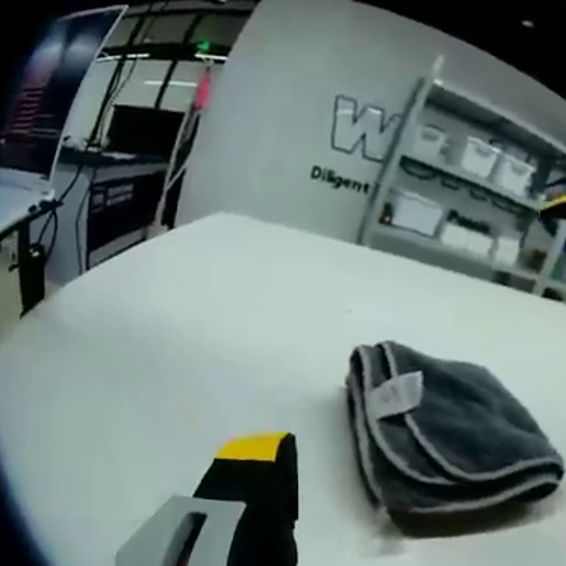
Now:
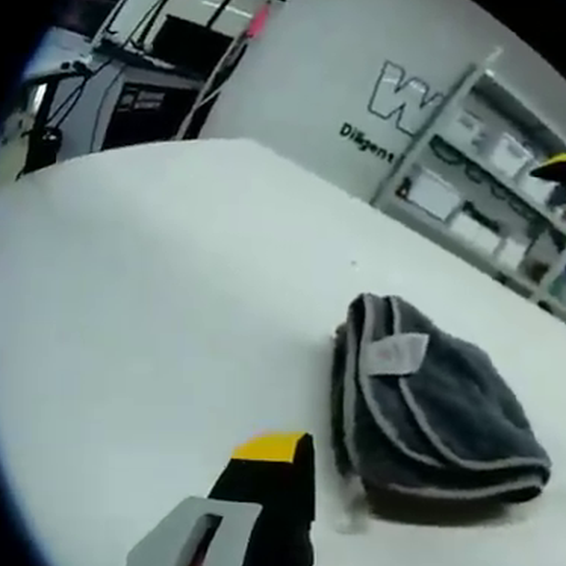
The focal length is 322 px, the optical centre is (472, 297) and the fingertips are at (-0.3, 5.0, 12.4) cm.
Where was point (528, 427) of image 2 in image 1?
[536, 428]
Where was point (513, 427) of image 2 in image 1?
[520, 432]
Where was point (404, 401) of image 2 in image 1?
[412, 434]
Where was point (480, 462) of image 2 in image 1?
[488, 473]
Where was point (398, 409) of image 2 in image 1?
[408, 442]
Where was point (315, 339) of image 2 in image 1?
[327, 393]
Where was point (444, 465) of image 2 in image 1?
[455, 482]
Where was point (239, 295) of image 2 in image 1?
[251, 371]
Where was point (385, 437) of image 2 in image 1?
[398, 470]
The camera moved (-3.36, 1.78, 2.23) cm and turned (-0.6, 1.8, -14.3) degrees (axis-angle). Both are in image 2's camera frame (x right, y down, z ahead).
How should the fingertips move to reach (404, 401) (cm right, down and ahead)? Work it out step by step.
Same point in image 1: (412, 434)
Lens distortion: too large to triangulate
Estimated depth ~ 21.1 cm
Right of the camera ~ -4.7 cm
Down from the camera ~ 7.2 cm
From the fingertips = (right, down, depth) - fingertips = (-4.7, 7.2, 21.1) - (-0.3, 5.0, 12.4) = (-4.4, 2.2, 8.7) cm
Is that point where the fingertips would close? no
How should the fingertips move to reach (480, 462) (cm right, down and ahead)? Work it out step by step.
Same point in image 1: (488, 473)
Lens distortion: too large to triangulate
Estimated depth ~ 19.9 cm
Right of the camera ~ 0.5 cm
Down from the camera ~ 11.2 cm
From the fingertips = (right, down, depth) - fingertips = (0.5, 11.2, 19.9) - (-0.3, 5.0, 12.4) = (0.8, 6.2, 7.5) cm
Is that point where the fingertips would close? no
